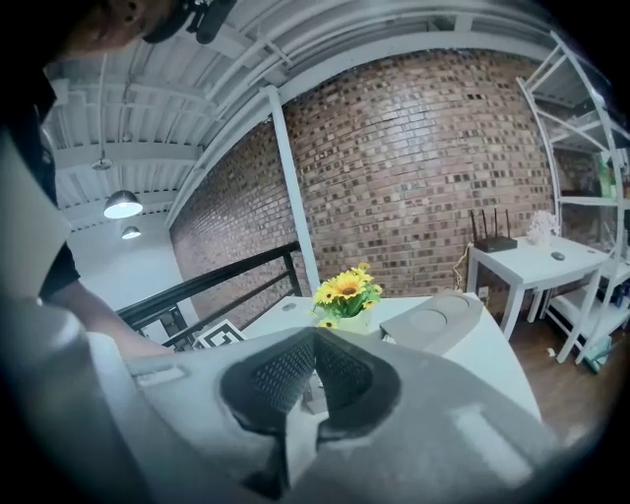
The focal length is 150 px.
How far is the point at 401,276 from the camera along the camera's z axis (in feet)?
3.438

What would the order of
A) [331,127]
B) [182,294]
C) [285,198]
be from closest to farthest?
1. [182,294]
2. [331,127]
3. [285,198]

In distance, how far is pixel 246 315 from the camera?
7.467 ft

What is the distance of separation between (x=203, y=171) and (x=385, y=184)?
2588 millimetres

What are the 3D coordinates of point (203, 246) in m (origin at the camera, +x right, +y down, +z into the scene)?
(-2.117, -0.092, 2.407)

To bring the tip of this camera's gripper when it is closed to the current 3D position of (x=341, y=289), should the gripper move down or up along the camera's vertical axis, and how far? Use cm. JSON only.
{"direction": "down", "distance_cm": 4.0}

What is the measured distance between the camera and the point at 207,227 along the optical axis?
2163 millimetres

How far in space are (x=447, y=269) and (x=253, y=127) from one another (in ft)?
7.388

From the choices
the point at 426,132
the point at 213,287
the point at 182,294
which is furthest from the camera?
the point at 213,287

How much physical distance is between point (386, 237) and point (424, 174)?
517 mm

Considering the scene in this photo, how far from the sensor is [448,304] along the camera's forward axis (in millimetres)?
282

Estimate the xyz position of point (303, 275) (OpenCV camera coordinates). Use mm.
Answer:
(-123, 235, 1459)

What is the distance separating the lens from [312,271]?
1.238 meters

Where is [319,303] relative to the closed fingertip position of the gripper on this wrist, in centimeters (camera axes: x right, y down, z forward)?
(1.6, 8.1, 26.1)

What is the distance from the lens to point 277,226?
4.841ft

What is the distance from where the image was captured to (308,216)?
1.273m

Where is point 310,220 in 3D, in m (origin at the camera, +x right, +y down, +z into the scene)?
(-0.048, -0.266, 1.277)

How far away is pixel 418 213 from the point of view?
34.90 inches

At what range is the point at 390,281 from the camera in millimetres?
1097

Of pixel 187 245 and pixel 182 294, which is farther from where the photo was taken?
pixel 187 245

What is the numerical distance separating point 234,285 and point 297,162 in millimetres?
1996

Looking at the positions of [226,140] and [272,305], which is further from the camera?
[226,140]

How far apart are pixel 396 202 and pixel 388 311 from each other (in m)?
0.806

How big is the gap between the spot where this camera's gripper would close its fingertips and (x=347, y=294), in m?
0.259

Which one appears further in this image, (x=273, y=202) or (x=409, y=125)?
(x=273, y=202)

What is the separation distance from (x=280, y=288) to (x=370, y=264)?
1082mm

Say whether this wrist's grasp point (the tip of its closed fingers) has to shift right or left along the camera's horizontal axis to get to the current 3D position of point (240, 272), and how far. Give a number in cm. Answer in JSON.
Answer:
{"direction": "left", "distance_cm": 46.4}
